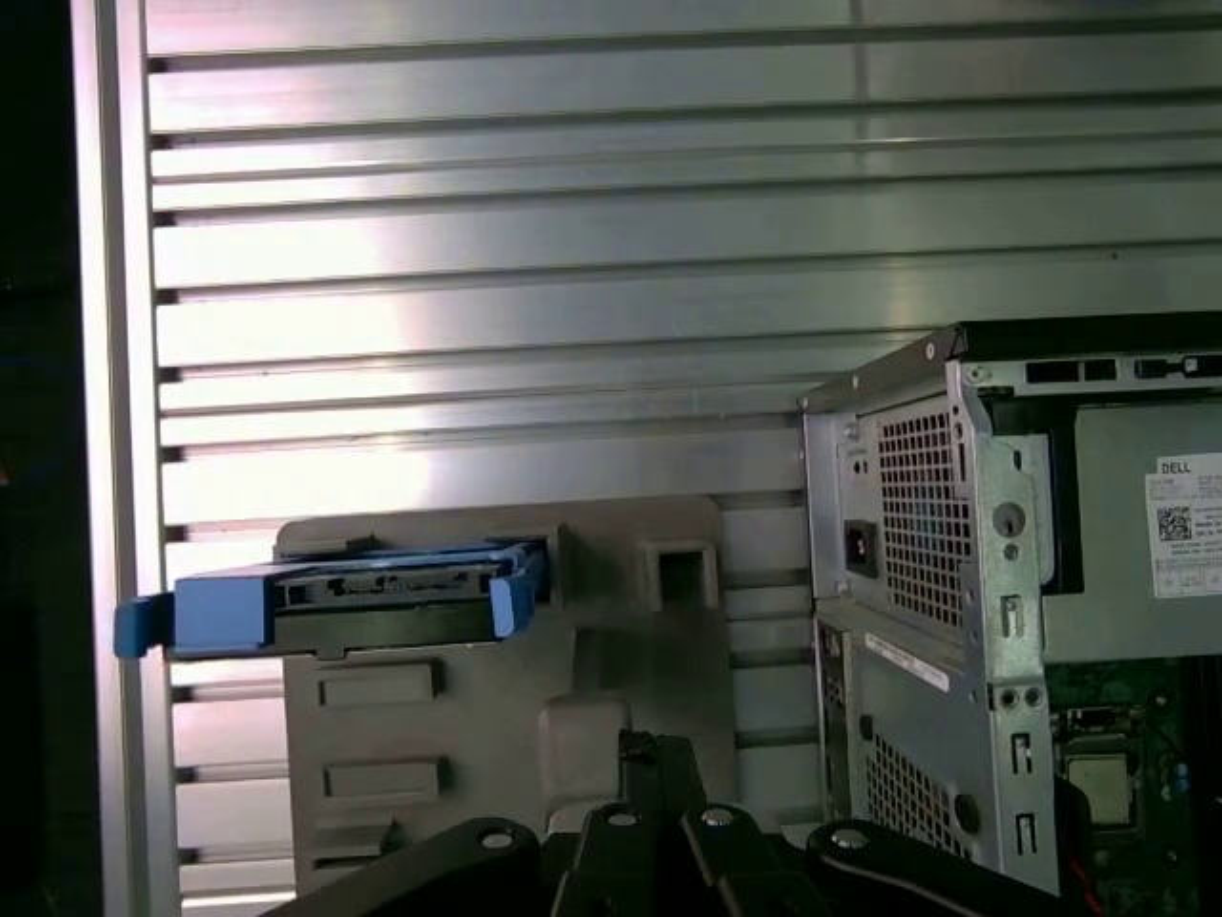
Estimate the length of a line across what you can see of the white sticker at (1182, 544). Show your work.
Actual size ≈ 4.2 cm
Opposite edges: (1182, 455), (1182, 597)
Size in pixels = 597 - 455 = 142 px
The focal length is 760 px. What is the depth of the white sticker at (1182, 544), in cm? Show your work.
Depth = focal length · actual size / size in pixels = 760 · 4.2 / 142 = 22.5 cm
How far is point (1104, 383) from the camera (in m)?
0.216
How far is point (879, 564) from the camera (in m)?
0.321
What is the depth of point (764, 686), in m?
0.378
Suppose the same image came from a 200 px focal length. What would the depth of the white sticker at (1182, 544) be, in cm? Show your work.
Depth = focal length · actual size / size in pixels = 200 · 4.2 / 142 = 5.9 cm
